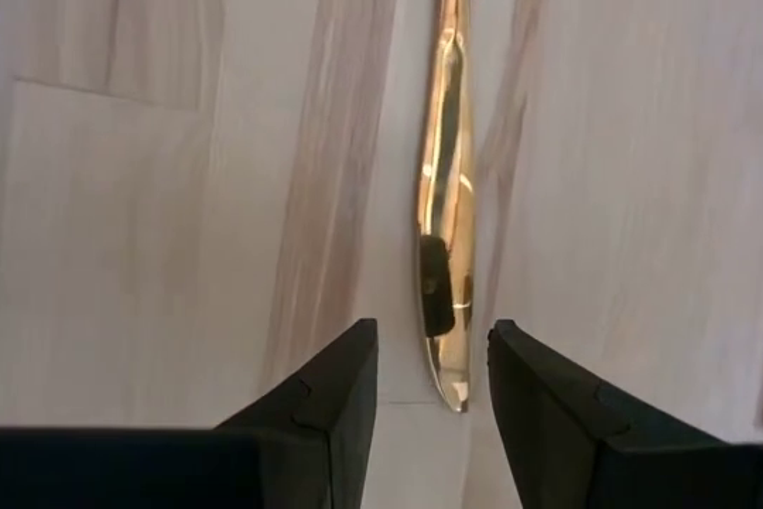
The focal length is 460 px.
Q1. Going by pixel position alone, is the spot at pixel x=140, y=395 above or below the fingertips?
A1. below

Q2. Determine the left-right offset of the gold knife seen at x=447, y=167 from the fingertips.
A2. 0.3 inches to the right

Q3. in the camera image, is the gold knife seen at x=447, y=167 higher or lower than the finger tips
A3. higher

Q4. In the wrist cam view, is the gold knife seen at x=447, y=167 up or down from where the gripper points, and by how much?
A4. 1.3 inches up

